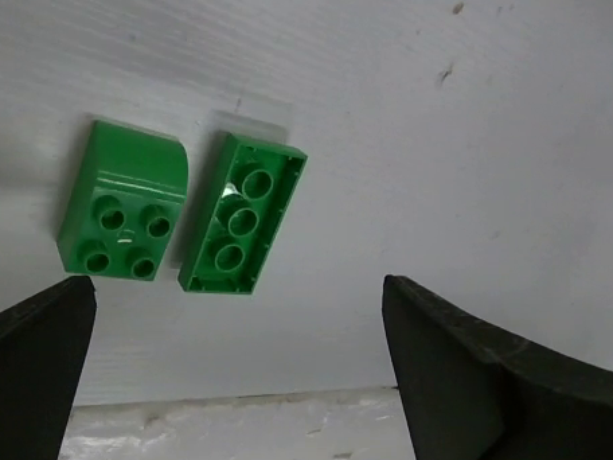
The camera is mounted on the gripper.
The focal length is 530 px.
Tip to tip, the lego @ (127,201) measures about 5.0 cm.
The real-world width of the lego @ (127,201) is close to 3.4 cm.
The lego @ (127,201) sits 16.6 cm from the camera.
